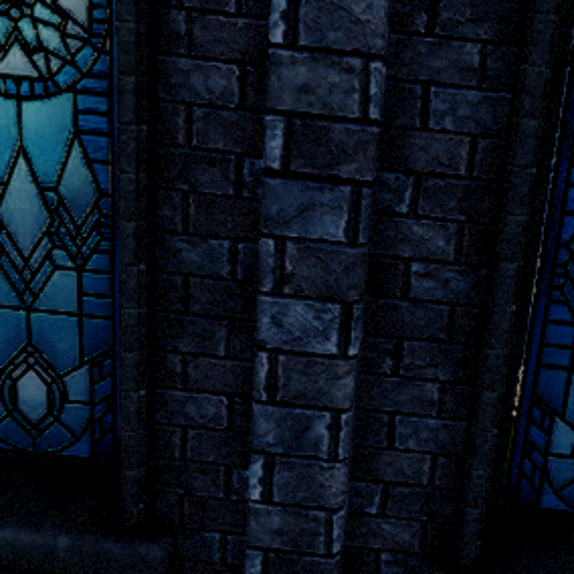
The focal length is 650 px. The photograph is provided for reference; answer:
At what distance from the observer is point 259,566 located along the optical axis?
307 centimetres

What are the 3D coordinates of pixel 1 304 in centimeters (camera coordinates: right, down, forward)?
(-138, 9, 363)

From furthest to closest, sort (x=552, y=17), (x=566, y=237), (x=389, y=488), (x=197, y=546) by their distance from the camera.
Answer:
1. (x=197, y=546)
2. (x=389, y=488)
3. (x=566, y=237)
4. (x=552, y=17)

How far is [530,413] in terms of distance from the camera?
10.2 ft

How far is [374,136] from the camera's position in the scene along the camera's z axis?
2.53 metres

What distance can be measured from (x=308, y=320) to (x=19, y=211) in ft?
5.35

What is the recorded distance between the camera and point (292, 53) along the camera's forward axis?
2.50 m

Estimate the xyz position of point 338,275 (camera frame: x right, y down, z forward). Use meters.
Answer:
(0.23, -0.04, 2.66)

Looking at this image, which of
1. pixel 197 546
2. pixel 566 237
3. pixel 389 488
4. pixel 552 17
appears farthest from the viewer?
pixel 197 546

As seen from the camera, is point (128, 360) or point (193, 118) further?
point (128, 360)

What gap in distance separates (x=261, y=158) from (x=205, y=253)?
0.51m

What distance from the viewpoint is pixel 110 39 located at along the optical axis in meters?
3.18

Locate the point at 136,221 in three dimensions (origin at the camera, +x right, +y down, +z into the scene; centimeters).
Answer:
(-61, -28, 298)

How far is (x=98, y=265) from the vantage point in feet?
11.4

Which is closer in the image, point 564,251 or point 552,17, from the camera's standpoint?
point 552,17

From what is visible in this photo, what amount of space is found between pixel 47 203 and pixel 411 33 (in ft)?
6.34

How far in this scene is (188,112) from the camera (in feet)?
9.60

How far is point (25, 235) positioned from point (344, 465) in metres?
1.94

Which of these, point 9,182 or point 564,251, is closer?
point 564,251

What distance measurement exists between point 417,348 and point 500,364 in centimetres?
39

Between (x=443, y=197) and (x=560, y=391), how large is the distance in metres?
1.19

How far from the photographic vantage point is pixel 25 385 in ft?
12.2

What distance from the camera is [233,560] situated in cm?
342
